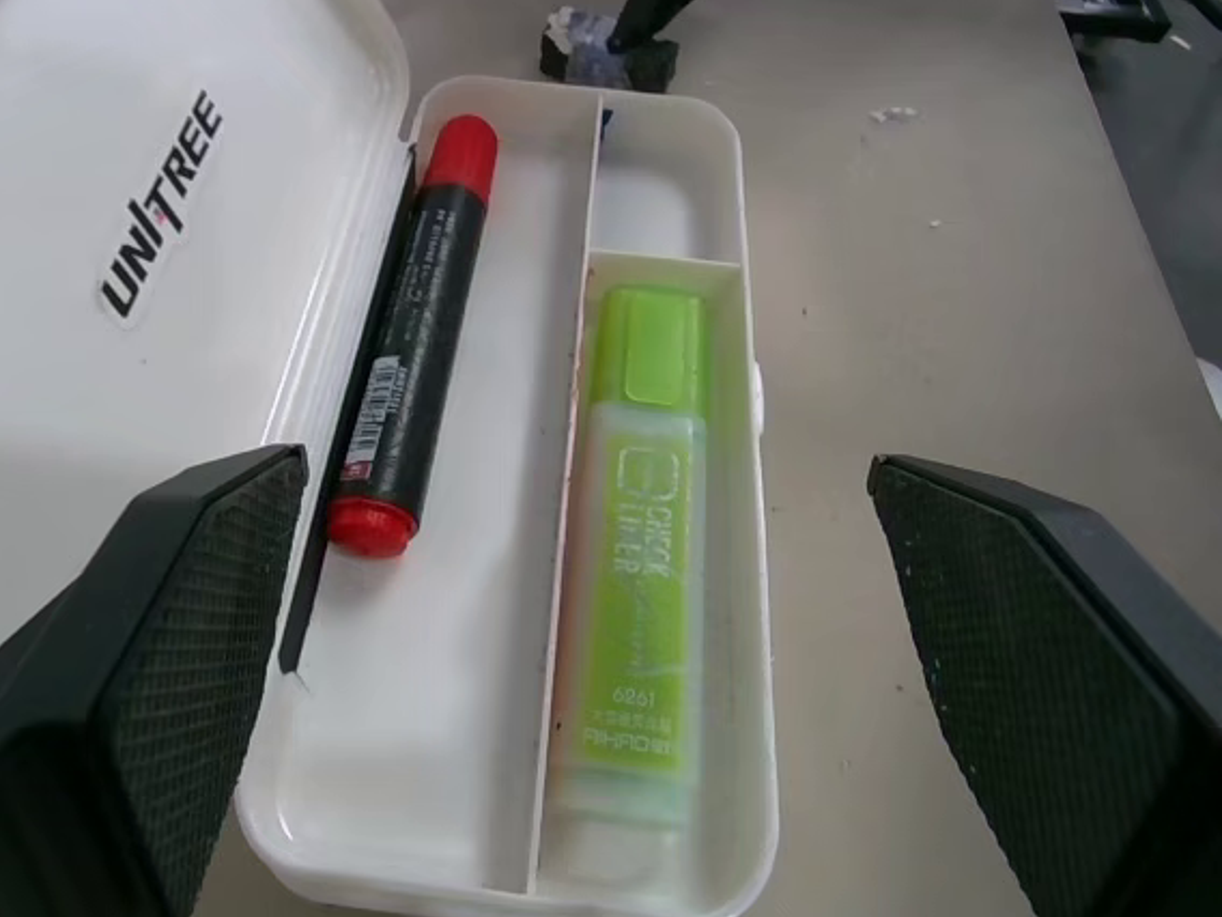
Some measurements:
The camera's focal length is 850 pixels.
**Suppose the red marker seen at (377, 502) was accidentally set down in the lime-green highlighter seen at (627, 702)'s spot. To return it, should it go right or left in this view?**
left

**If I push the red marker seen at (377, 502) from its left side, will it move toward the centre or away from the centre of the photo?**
toward the centre

